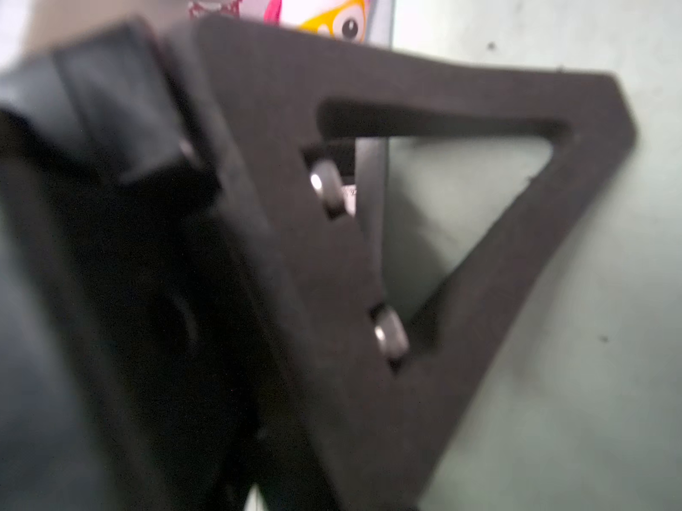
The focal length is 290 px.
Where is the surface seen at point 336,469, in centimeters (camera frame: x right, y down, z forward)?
(0.0, 2.5, 3.7)

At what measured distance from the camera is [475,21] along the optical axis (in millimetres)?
61

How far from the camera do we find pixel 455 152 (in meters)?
0.07

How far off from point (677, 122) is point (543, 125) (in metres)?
0.02

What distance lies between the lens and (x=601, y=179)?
54mm

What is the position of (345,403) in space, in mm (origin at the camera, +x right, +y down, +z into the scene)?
(1, 18, 38)

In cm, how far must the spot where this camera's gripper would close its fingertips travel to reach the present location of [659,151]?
9.8

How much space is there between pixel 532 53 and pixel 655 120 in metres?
0.03

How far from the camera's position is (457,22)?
0.204 ft

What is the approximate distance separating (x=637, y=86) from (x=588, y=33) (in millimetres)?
13

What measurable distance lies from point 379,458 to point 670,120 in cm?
7.1

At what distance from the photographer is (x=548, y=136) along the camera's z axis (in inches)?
2.24

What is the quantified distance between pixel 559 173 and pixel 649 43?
0.085 feet

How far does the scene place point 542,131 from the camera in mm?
56

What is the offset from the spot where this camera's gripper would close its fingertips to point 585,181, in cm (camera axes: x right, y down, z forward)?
(4.4, -6.2, -4.3)

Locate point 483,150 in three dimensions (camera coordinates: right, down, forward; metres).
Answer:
(0.031, -0.021, 0.061)

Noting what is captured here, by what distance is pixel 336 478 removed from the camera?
0.04m

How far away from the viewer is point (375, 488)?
38mm

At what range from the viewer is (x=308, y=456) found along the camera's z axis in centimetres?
3.7
